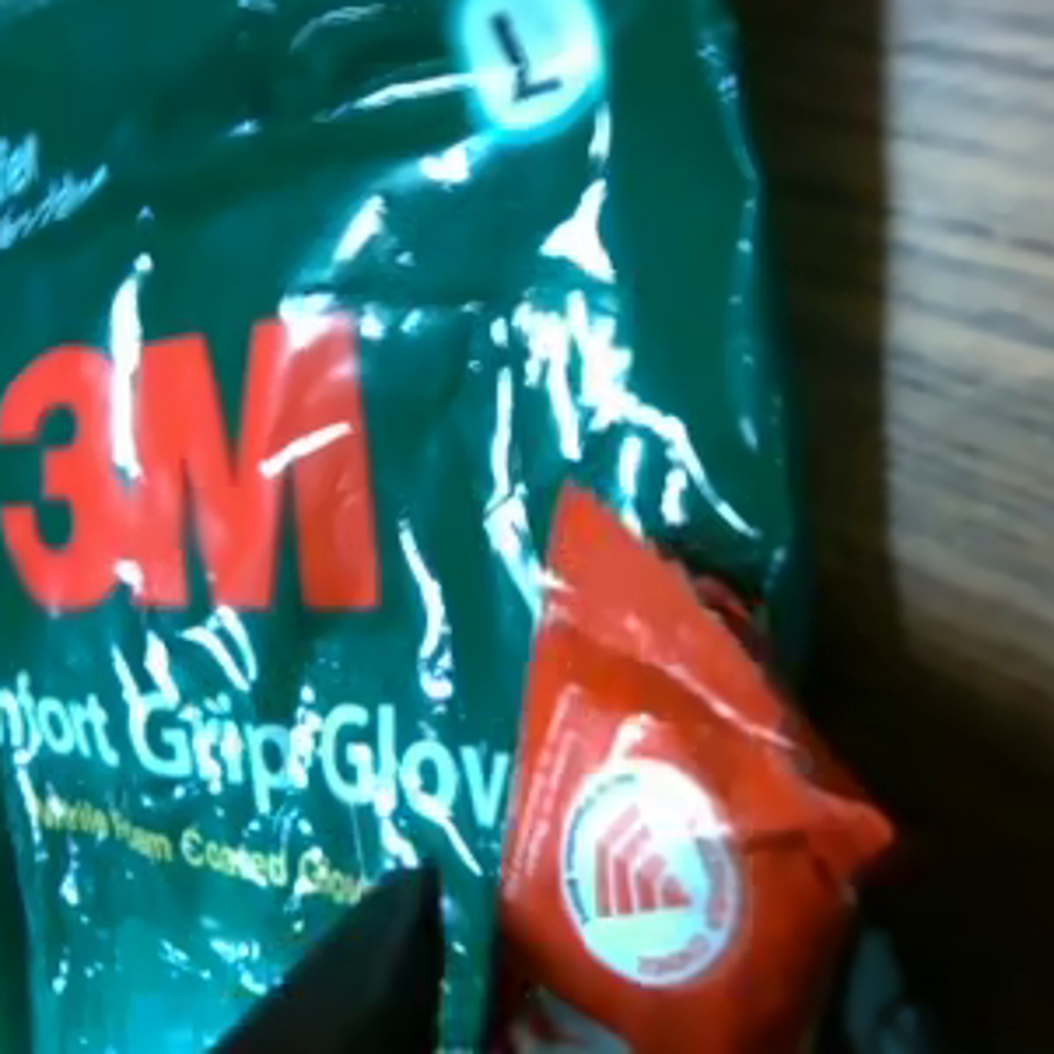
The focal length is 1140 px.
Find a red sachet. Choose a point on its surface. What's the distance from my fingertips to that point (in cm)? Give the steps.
Where the fingertips would meet: pixel (627, 922), depth ≈ 9.5 cm
Red sachet: pixel (660, 807), depth ≈ 7.8 cm
Ahead = object depth − fingertip depth = 7.8 − 9.5 = -1.7 cm
Right of the fingertips ≈ 0.2 cm
Down from the fingertips ≈ -1.4 cm
Total distance = √(ahead² + right² + down²) = √((-1.7)² + 0.2² + (-1.4)²) = 2.2 cm
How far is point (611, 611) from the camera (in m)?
0.084
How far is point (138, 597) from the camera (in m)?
0.128
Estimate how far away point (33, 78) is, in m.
0.128
